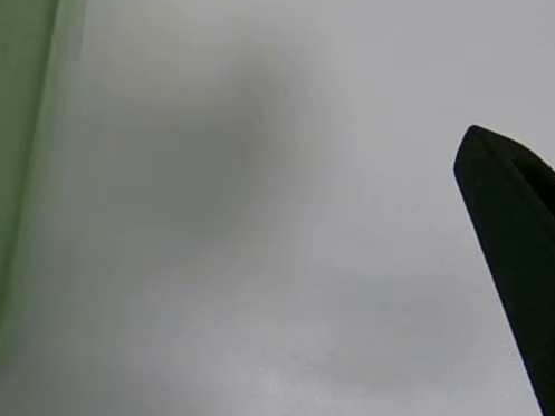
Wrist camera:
point 484,60 observed depth	24.9 cm.
lens-to-point 73,308 distance	21.8 cm.
point 66,143 range from camera	22.1 cm.
measured depth of point 439,93	24.5 cm.
est. distance point 73,308 to point 484,60	15.2 cm.
